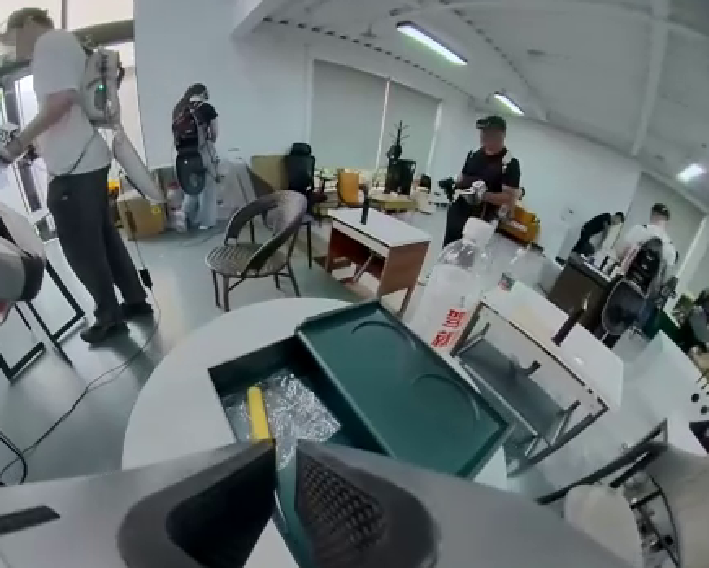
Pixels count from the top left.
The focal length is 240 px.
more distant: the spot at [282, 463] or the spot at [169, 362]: spot at [169, 362]
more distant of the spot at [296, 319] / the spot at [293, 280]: spot at [293, 280]
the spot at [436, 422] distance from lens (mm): 231
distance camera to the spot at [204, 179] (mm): 2359
